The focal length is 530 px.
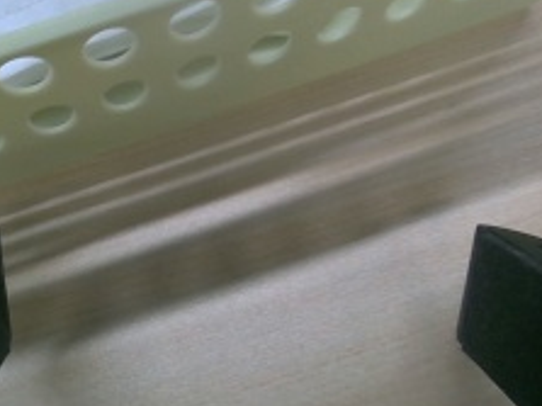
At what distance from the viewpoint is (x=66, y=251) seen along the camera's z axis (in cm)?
11.2

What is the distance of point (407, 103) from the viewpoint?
0.133 m

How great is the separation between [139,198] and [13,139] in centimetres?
3.1

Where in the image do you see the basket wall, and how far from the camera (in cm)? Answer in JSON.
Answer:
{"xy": [151, 59], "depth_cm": 9.3}

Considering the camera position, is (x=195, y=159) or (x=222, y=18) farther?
(x=195, y=159)

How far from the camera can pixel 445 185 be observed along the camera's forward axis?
126 mm

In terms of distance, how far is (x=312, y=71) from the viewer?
12.3cm

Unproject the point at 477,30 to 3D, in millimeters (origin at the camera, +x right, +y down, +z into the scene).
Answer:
(50, -42, 141)

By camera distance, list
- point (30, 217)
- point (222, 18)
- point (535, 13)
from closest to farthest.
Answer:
point (222, 18), point (30, 217), point (535, 13)

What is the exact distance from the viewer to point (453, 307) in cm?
11.6

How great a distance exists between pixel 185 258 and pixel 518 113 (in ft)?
0.277

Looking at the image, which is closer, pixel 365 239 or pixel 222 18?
pixel 222 18

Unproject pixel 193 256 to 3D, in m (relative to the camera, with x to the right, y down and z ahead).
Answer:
(-0.017, 0.012, 0.115)

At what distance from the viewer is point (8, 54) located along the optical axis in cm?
7.5

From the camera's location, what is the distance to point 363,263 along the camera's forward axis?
0.118m

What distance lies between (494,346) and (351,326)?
30 millimetres

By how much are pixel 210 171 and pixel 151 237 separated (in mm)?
20

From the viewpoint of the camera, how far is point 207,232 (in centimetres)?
11.7
